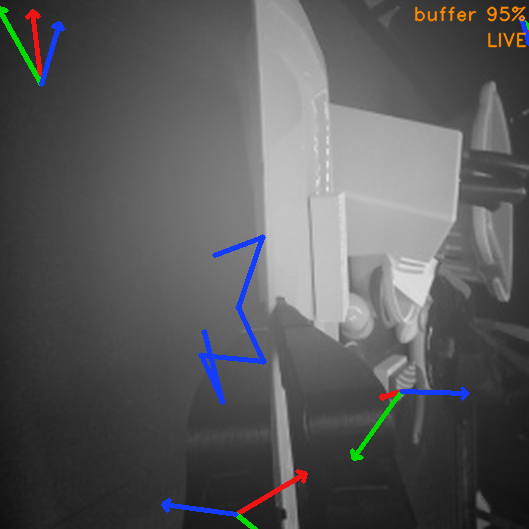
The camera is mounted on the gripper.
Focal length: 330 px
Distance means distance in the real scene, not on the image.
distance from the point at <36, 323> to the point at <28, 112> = 0.078 m.
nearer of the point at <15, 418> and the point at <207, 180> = The point at <15, 418>.
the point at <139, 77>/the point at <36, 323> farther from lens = The point at <139, 77>.
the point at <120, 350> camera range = 0.189 m.
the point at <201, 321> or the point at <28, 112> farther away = The point at <201, 321>.
